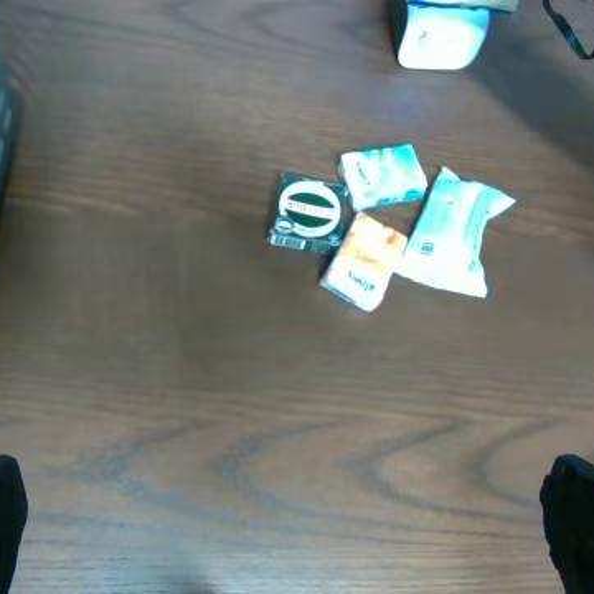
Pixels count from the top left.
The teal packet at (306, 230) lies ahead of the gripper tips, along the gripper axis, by 38.0 cm.
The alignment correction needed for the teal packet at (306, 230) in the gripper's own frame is 2.2 cm to the right and 8.2 cm down.
